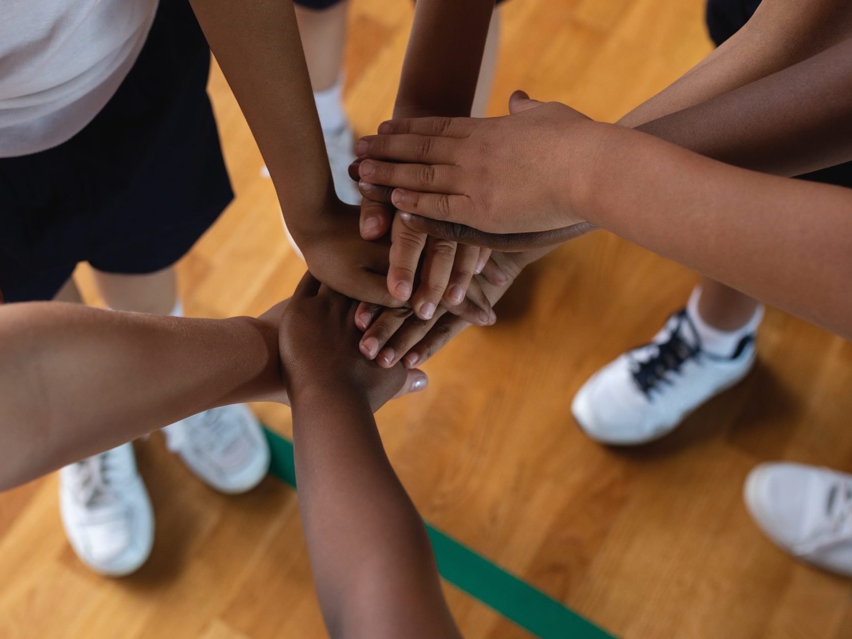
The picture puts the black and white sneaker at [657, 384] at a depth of 42.0 inches.
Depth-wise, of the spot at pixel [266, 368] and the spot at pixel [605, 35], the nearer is the spot at pixel [266, 368].
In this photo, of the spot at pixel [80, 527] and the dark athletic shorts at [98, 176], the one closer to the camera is the dark athletic shorts at [98, 176].
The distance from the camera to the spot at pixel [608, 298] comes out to 46.3 inches.
